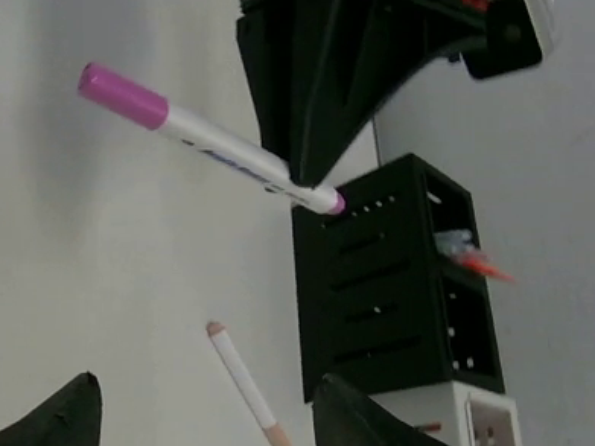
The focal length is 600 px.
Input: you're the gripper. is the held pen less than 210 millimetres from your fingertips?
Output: Yes
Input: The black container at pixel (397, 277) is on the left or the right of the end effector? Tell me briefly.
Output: Right, that's it.
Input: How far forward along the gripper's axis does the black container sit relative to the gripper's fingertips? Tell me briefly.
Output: 244 millimetres in the pointing direction.
